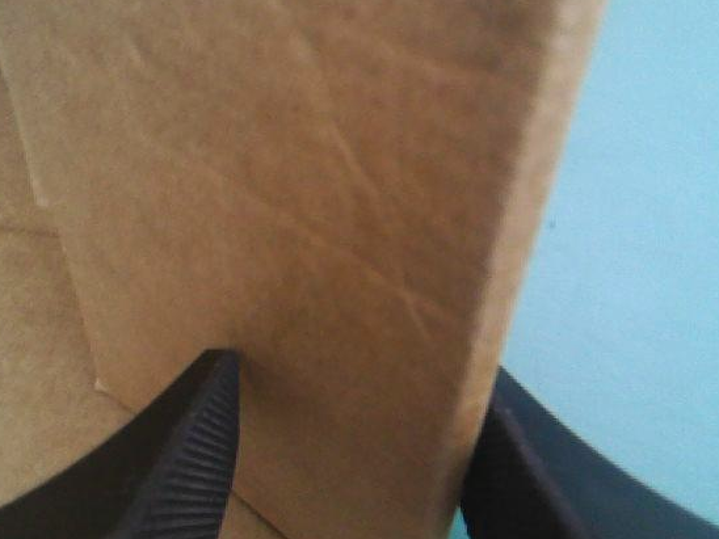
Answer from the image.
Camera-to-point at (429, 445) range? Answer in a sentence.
The point at (429, 445) is at a depth of 0.109 metres.
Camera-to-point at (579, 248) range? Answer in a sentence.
The point at (579, 248) is at a depth of 0.213 metres.
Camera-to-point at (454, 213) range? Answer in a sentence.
The point at (454, 213) is at a depth of 0.083 metres.
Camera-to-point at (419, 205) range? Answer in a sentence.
The point at (419, 205) is at a depth of 0.087 metres.
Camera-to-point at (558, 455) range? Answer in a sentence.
The point at (558, 455) is at a depth of 0.087 metres.
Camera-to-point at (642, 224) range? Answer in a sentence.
The point at (642, 224) is at a depth of 0.213 metres.
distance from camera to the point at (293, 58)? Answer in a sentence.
The estimated depth of the point at (293, 58) from the camera is 0.089 metres.
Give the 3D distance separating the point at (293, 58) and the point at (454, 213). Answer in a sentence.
The vector from the point at (293, 58) to the point at (454, 213) has a length of 0.031 metres.
